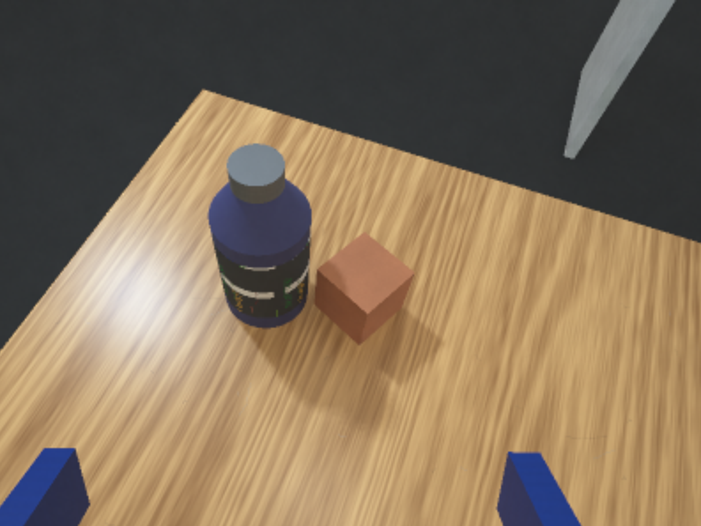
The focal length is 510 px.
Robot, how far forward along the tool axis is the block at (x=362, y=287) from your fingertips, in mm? Looks like 205mm.
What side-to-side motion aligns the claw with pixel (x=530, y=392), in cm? 14.7cm right, approximately.
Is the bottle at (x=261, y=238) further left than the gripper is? Yep
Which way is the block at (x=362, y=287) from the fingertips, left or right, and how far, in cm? Best guess: 3.1cm right.
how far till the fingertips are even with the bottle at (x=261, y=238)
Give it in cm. The bottle at (x=261, y=238): 17.3cm.
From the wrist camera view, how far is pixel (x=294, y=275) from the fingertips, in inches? approx 7.9in
